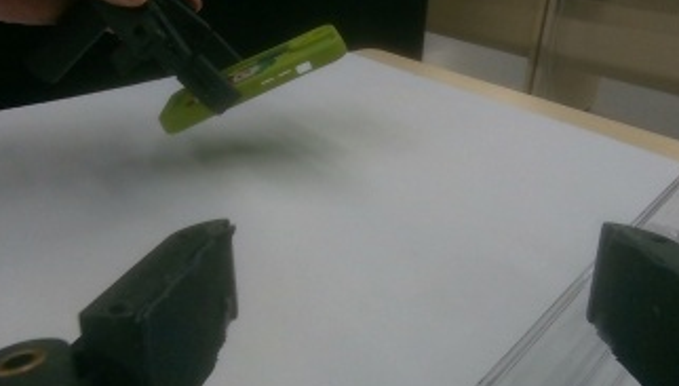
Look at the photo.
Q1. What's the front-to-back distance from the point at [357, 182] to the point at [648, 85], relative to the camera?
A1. Roughly 1110 millimetres

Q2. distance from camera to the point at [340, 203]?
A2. Roughly 334 millimetres

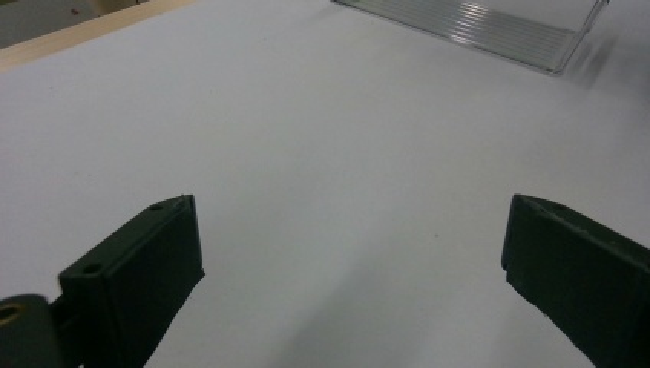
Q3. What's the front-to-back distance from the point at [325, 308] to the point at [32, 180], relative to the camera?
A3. Roughly 44 millimetres

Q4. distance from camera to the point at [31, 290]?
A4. Roughly 159 millimetres

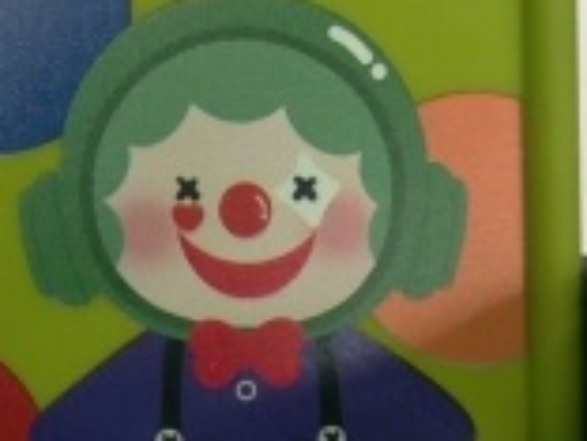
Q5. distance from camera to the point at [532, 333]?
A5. Roughly 88 millimetres

